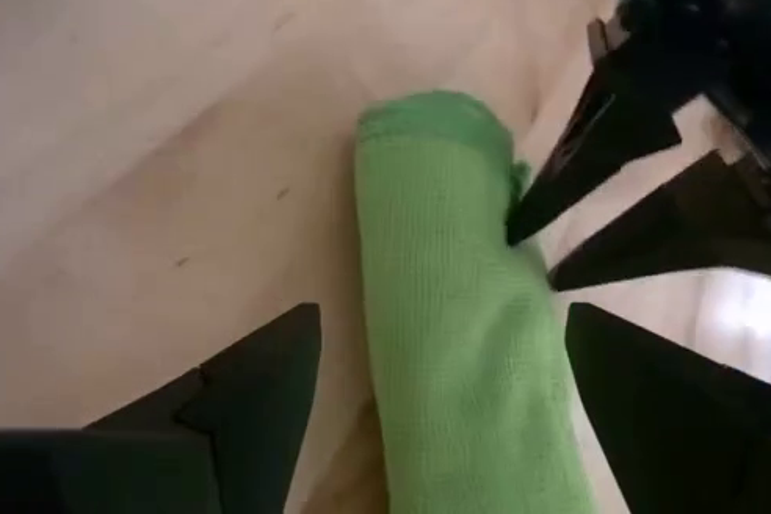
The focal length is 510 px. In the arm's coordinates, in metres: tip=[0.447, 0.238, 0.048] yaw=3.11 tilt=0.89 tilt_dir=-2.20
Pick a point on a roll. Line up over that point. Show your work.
Roll: pixel (447, 265)
Spot straight below the gripper: (338, 346)
Error right in the image: about 0.023 m
Error up in the image: about 0.024 m
Image right, in the arm's axes = (cos(yaw), sin(yaw)) = (cos(3.11), sin(3.11)) = (-1.000, 0.032)
Image up, in the arm's axes = (-sin(yaw), cos(yaw)) = (-0.032, -1.000)
Move = error right * image right + error up * image up = 0.023 * (-1.000, 0.032) + 0.024 * (-0.032, -1.000) = (-0.024, -0.023) m
Target = tip + move = (0.447, 0.238) + (-0.024, -0.023) = (0.423, 0.215) m
Distance to move = sqrt((-0.024)^2 + (-0.023)^2) = 0.033 m
Lined up already (within 0.02 m)? 0.033 >= 0.02, so no
